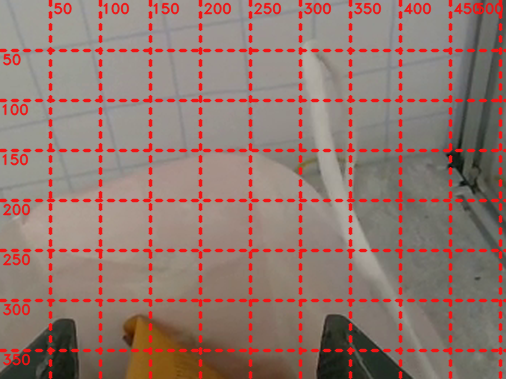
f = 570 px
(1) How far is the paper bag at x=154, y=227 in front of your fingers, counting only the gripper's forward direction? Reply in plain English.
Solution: 14.5 cm more.
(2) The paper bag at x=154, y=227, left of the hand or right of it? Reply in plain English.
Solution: Confirmed: left.
